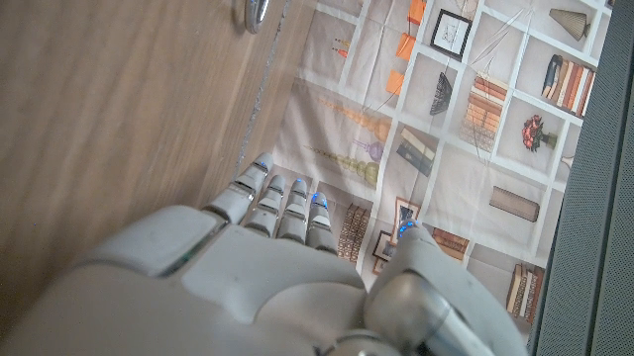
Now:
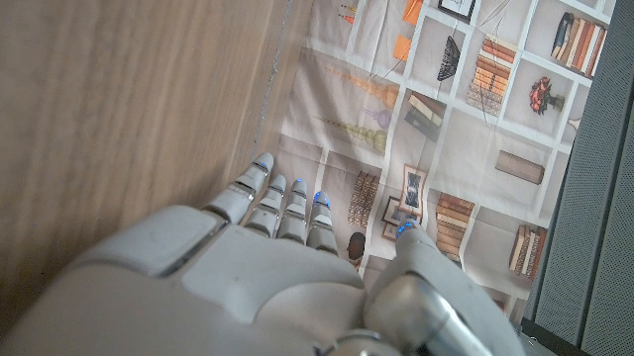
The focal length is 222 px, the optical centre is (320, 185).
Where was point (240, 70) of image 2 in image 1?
[202, 123]
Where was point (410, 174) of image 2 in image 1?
[402, 208]
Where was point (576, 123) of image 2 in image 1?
[568, 161]
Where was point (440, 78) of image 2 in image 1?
[432, 113]
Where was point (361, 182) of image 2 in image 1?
[351, 215]
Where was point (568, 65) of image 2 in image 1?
[558, 105]
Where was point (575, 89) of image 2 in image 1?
[566, 128]
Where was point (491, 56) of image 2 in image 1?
[483, 93]
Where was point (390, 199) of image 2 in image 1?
[382, 233]
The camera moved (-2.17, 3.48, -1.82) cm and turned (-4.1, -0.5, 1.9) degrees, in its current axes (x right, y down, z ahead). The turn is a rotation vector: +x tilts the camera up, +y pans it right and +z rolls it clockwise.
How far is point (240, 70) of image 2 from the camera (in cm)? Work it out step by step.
In image 1: (202, 123)
Lens distortion: small, but non-square pixels can throw off triangulation
Depth by eye ≈ 17.9 cm
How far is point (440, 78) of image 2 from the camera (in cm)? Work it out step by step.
In image 1: (432, 113)
Lens distortion: small, but non-square pixels can throw off triangulation
Depth by eye ≈ 59.3 cm
